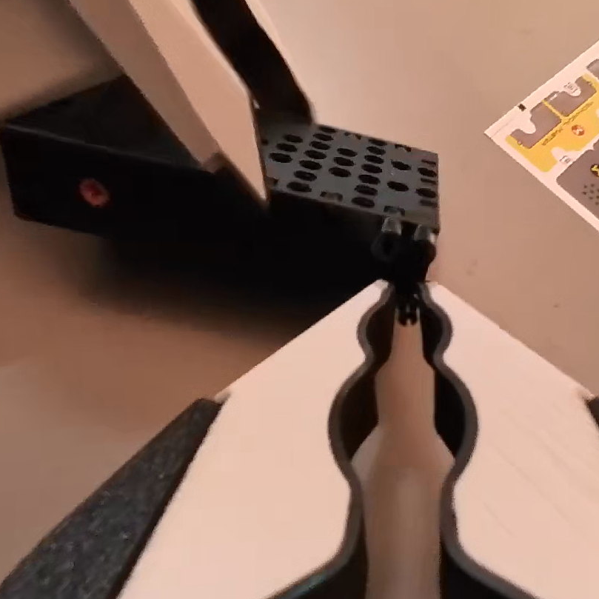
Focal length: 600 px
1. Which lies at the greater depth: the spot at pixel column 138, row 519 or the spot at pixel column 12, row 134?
The spot at pixel column 12, row 134
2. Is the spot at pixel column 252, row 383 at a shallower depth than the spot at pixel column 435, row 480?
Yes
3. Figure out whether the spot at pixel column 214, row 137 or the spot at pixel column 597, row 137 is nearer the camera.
The spot at pixel column 214, row 137
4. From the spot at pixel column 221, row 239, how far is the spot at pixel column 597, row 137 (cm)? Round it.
16 centimetres
